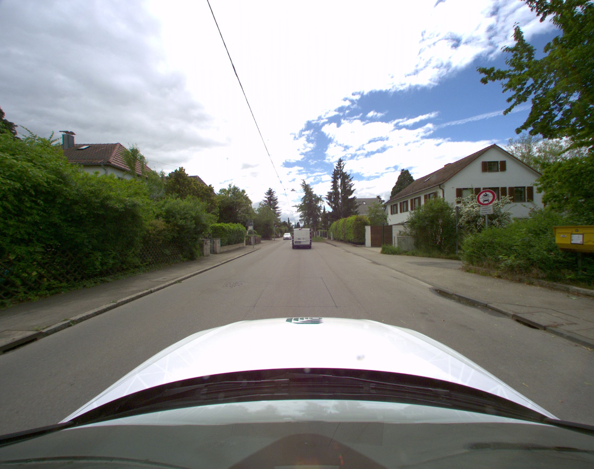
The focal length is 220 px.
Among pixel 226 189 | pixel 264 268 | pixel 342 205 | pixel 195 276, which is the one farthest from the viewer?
pixel 342 205

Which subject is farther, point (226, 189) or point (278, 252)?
point (226, 189)

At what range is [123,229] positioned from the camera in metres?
7.88

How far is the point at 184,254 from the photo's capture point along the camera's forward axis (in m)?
12.2

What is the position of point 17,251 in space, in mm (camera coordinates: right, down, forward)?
(-6434, 403, 5050)

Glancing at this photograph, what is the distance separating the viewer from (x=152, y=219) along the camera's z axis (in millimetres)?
10102

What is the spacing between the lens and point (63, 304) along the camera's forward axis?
4820mm

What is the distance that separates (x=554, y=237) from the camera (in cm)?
509

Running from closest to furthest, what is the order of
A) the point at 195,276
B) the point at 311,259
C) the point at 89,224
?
the point at 89,224 < the point at 195,276 < the point at 311,259

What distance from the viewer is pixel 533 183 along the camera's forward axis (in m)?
6.16

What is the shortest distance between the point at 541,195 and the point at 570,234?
167cm

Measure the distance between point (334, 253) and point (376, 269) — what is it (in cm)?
689

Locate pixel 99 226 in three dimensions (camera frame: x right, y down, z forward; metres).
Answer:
(-6.03, -0.21, 6.63)

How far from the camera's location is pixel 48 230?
570 cm

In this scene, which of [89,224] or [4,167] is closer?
[4,167]

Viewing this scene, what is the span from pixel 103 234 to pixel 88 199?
1.44 m

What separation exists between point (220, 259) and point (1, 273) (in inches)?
325

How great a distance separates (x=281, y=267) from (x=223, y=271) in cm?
246

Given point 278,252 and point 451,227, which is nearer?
point 451,227

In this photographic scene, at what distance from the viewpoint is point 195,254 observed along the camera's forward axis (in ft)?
41.1

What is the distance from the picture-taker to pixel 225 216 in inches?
1297

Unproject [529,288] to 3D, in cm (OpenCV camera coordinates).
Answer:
(536, 128, 523)

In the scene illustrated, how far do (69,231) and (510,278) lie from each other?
12.0m
